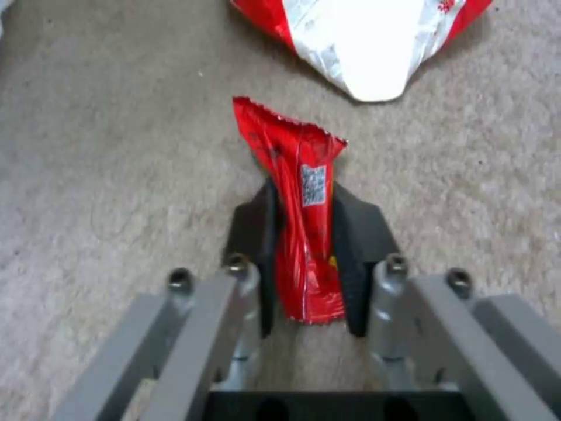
Question: The crushed cup at (x=362, y=40) or the red wrapper at (x=301, y=199): which one is farther away from the camera?
Answer: The crushed cup is further.

Question: Quick one: the spot at (x=254, y=325) nearer the lens than the spot at (x=88, y=176)?
Answer: yes

Question: Tell me the distance between the red wrapper at (x=301, y=199) and the spot at (x=340, y=226).
Answer: 1.7 cm

Question: The spot at (x=533, y=30) and the spot at (x=249, y=283): which of them is farther from the lens?
Answer: Farther: the spot at (x=533, y=30)

Question: quick q: the spot at (x=413, y=168) under 10 cm from the cam?
Answer: no

